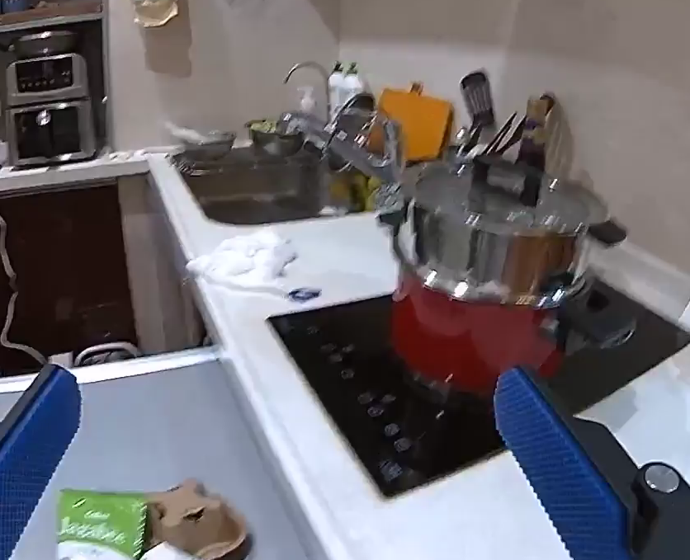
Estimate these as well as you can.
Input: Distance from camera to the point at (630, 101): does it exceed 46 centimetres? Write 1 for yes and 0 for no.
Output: 1
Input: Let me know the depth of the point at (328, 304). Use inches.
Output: Relative to the camera, the point at (328, 304) sits at a depth of 24.7 inches.
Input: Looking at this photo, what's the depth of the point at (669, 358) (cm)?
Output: Measured from the camera, the point at (669, 358) is 52.9 centimetres away.
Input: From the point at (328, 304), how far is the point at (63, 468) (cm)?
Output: A straight line from the point at (328, 304) to the point at (63, 468) would be 37.7 centimetres long.
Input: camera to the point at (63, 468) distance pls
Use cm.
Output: The distance from the camera to the point at (63, 468) is 49.1 centimetres.
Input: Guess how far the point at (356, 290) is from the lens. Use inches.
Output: The distance between the lens and the point at (356, 290) is 26.5 inches.
